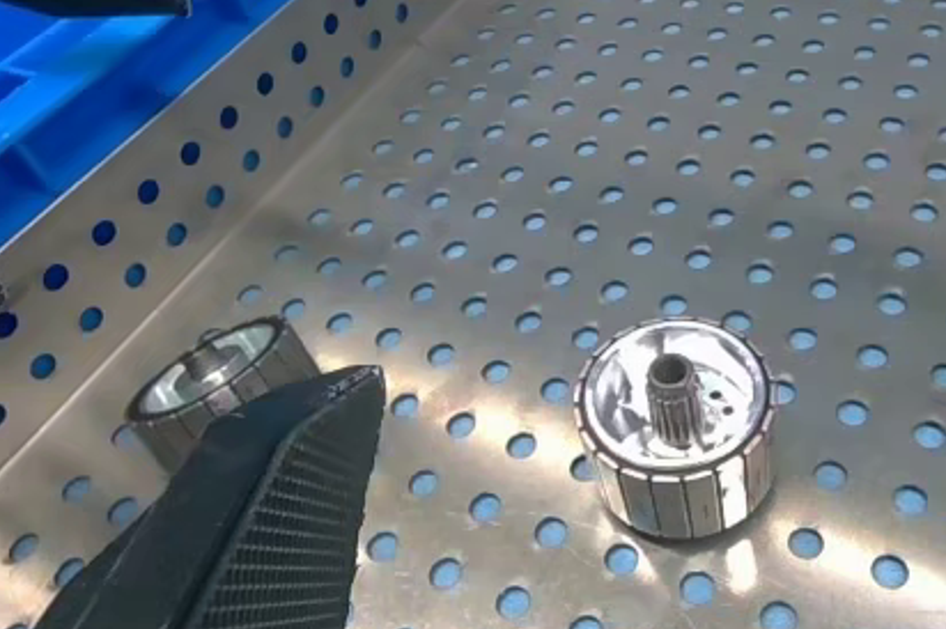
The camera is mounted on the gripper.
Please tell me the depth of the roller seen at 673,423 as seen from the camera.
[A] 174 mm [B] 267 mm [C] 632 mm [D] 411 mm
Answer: [A] 174 mm
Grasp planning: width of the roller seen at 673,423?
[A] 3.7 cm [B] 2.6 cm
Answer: [A] 3.7 cm
